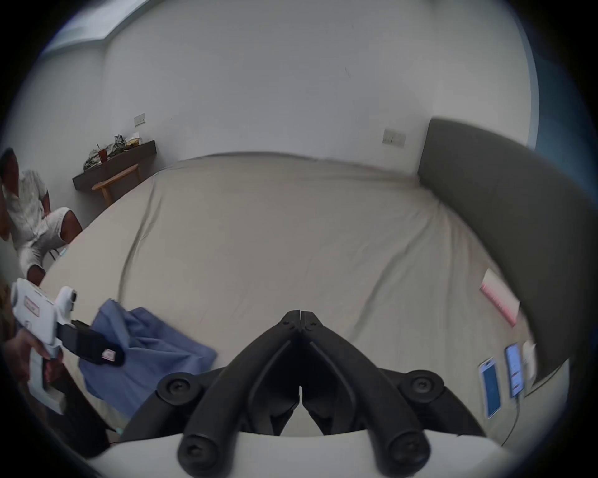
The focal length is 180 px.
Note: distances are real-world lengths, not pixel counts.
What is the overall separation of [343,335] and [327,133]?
122.3 centimetres

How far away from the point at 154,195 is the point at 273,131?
885 millimetres

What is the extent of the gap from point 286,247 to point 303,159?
90.8 cm

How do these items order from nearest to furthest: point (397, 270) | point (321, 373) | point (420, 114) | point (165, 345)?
point (321, 373) → point (165, 345) → point (397, 270) → point (420, 114)

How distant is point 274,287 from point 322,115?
3.814 ft

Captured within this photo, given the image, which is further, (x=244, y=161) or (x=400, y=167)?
(x=400, y=167)

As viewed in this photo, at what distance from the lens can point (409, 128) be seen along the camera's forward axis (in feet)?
3.159

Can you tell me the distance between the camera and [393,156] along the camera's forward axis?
1124mm

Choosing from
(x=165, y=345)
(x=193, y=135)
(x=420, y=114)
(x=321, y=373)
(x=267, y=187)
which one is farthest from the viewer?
(x=193, y=135)

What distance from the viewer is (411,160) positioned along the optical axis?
1.117 meters

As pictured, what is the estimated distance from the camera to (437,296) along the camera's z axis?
0.344 meters

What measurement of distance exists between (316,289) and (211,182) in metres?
0.754

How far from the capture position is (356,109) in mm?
951

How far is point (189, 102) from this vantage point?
93.3 cm

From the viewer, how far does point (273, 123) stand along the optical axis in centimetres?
106.9

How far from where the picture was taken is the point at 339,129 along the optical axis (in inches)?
41.74

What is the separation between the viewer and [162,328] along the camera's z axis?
0.253 metres

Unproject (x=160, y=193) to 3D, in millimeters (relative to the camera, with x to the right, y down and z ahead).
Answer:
(-704, -234, 707)

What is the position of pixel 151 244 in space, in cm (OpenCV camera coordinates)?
(-45.7, 1.5, 43.0)

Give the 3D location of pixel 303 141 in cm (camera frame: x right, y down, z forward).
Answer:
(3.2, -69.7, 114.2)

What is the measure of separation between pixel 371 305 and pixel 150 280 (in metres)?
0.523

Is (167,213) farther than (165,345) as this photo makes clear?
Yes

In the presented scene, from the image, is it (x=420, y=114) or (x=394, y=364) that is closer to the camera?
(x=394, y=364)
